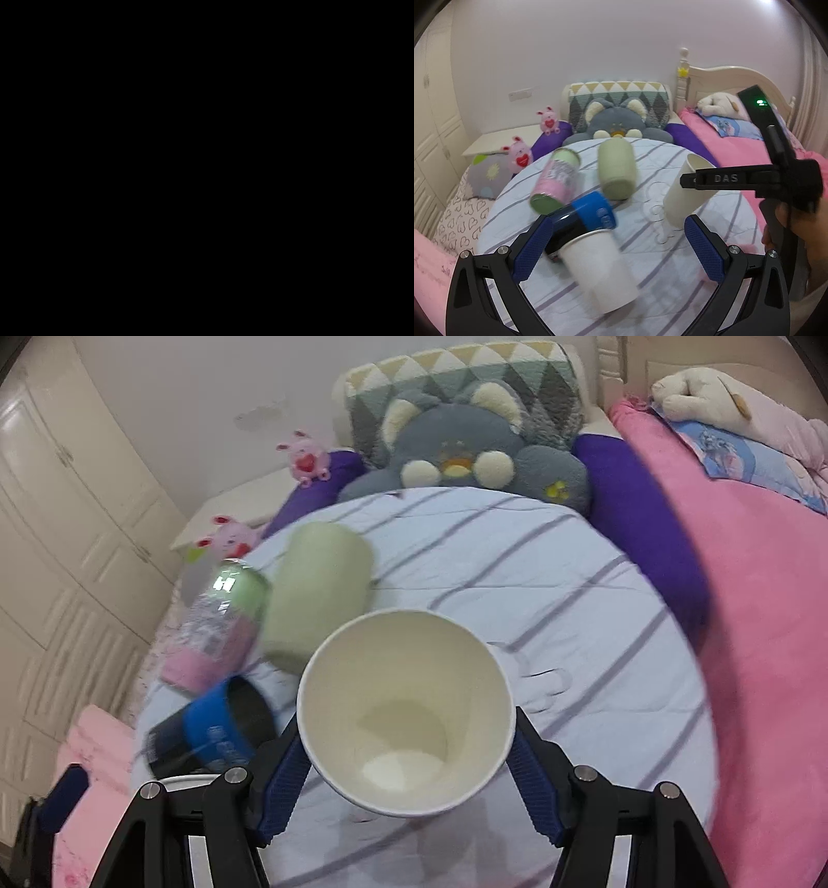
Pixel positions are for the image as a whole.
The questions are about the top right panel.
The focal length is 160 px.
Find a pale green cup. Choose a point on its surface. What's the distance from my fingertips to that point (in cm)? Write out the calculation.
Where the fingertips would meet: pixel (617, 211), depth: about 13.1 cm
Pale green cup: pixel (617, 173), depth: about 25.1 cm
Ahead = object depth - fingertip depth = 25.1 - 13.1 = 12.0 cm
Right of the fingertips: about 0.0 cm
Down from the fingertips: about -2.9 cm
Distance = sqrt(ahead^2 + right^2 + down^2) = sqrt(12.0^2 + 0.0^2 + (-2.9)^2) = 12.3 cm
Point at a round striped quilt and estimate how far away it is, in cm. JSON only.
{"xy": [731, 222], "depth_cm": 22.2}
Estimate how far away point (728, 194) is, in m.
0.275
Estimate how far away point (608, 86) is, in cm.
94.1
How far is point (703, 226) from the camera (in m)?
0.085
